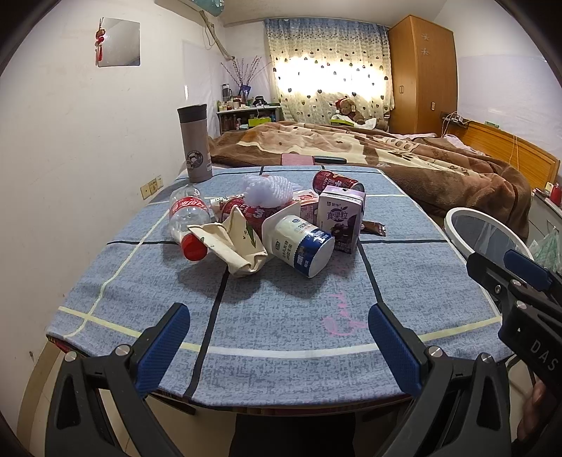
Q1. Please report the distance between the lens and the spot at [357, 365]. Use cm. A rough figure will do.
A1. Estimated at 14 centimetres.

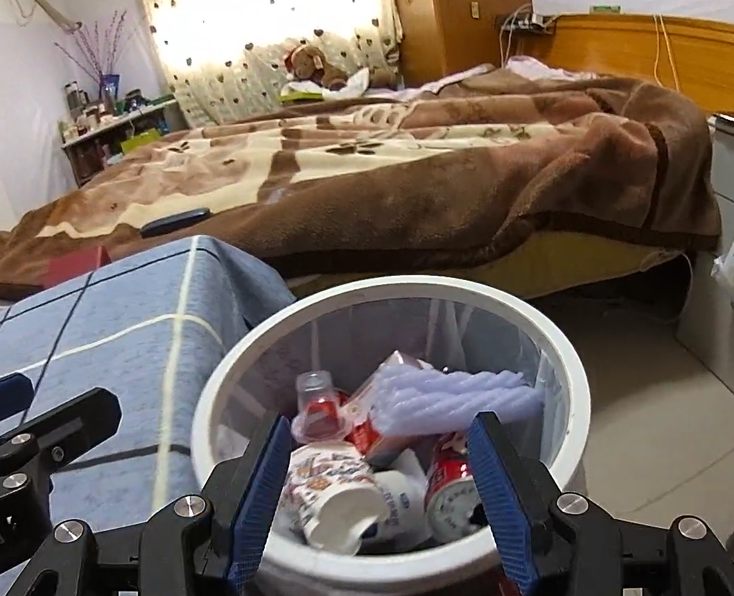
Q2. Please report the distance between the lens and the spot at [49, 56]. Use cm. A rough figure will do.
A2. Estimated at 173 centimetres.

